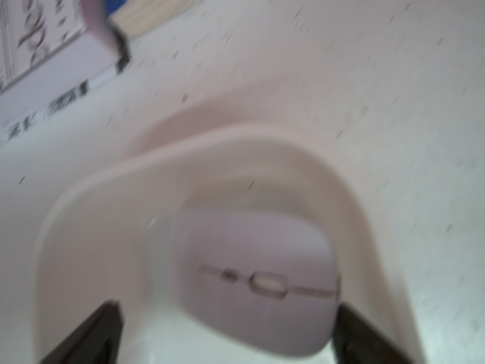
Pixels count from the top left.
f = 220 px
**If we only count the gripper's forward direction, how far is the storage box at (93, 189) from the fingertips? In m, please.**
0.035 m

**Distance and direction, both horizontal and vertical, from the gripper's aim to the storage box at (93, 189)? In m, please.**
0.069 m to the left, then 0.040 m up

